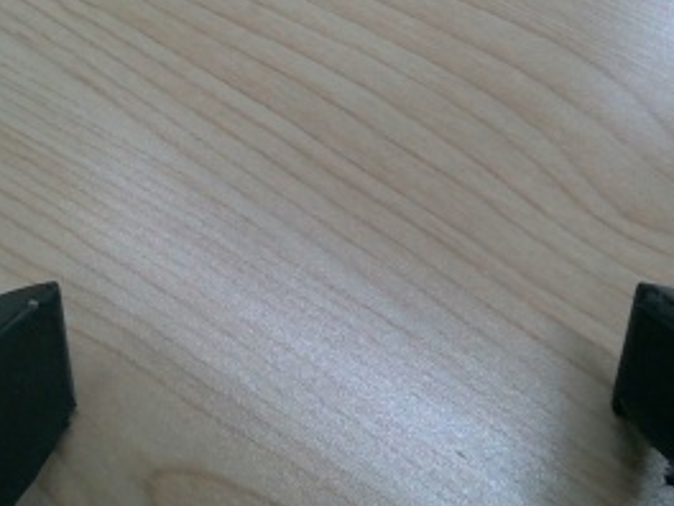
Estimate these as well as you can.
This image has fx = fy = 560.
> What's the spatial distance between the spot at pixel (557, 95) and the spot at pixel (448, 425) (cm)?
about 8.2 cm
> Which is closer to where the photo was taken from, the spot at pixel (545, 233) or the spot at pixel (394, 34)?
the spot at pixel (545, 233)
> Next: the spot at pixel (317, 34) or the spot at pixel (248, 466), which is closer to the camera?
the spot at pixel (248, 466)
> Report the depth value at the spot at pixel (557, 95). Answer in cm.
about 13.3 cm
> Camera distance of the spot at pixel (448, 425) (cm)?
about 9.6 cm
